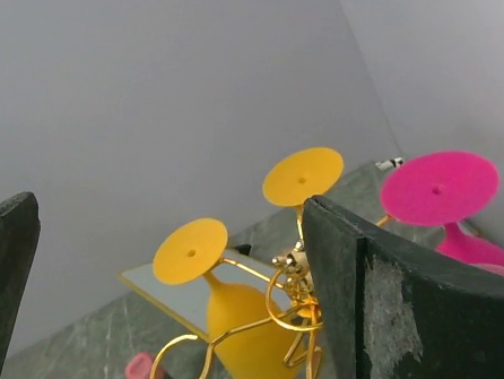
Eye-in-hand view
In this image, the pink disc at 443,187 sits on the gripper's right.
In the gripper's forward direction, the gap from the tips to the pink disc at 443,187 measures 9 centimetres.
